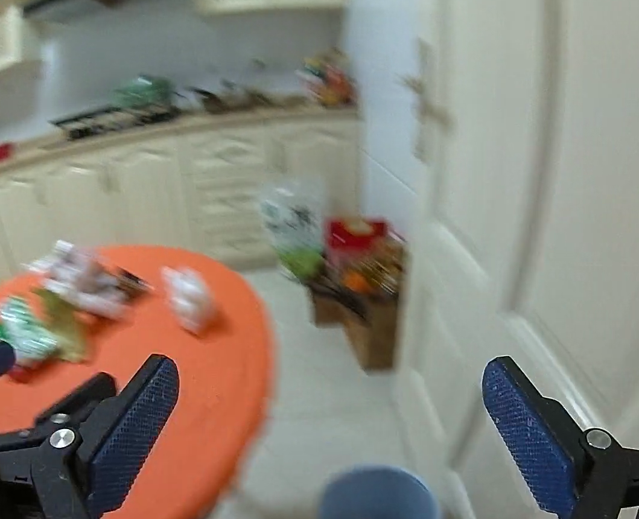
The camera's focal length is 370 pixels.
point 68,238 z distance from camera: 165 cm
point 317,340 range from camera: 140 cm
point 626,130 depth value: 23 cm
point 302,248 depth from viewpoint: 171 cm
point 437,515 camera distance: 55 cm
